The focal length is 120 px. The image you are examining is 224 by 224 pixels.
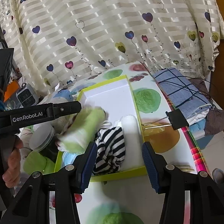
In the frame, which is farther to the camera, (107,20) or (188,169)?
(107,20)

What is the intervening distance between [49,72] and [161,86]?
653 mm

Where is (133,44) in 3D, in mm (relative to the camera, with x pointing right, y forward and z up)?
(111, 555, 363)

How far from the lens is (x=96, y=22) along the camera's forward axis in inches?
19.23

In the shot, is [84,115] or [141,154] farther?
[84,115]

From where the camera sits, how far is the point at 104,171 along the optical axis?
14.0 centimetres

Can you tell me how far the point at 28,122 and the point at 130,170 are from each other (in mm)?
128

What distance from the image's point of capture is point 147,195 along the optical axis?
4.81 inches

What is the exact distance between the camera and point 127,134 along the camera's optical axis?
6.98 inches

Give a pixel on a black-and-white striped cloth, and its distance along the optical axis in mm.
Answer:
(111, 147), 156 mm

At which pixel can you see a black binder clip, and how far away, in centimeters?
(177, 118), 19.9 centimeters

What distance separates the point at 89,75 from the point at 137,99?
0.494m

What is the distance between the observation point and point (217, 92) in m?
0.624

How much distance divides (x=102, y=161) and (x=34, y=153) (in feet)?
0.440

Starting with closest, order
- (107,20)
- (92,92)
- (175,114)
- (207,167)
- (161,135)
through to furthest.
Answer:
(207,167)
(161,135)
(175,114)
(92,92)
(107,20)

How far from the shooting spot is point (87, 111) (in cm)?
24.3

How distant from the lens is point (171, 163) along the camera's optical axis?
0.144 m

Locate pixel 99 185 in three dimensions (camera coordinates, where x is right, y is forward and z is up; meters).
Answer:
(-0.022, 0.156, -0.114)

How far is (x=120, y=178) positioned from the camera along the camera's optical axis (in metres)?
0.145
